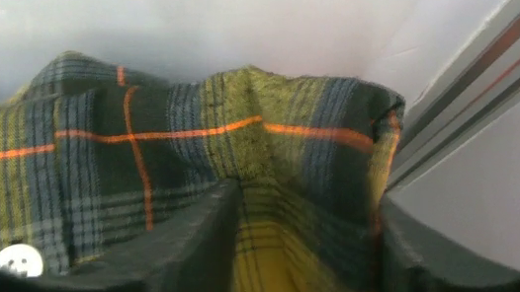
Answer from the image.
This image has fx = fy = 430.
Is the plaid cloth at [54, 172] leftward or rightward of the gripper?
left

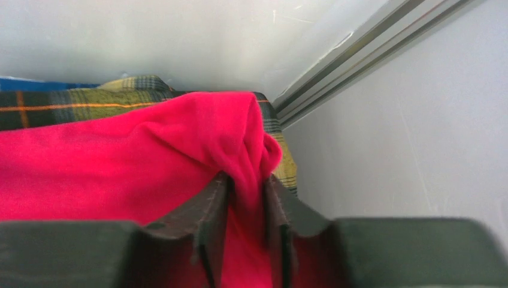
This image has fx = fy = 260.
Is the plaid cloth at [30, 109] leftward or rightward of the gripper?
left

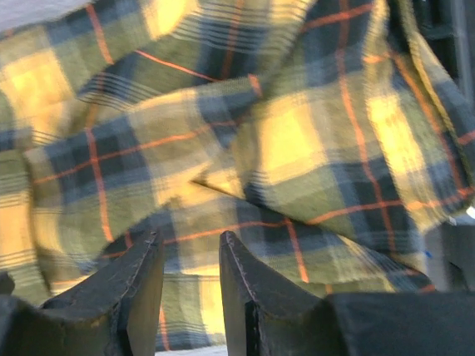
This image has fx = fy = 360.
Is the plaid cloth at [257, 114] leftward or rightward of the gripper?
right

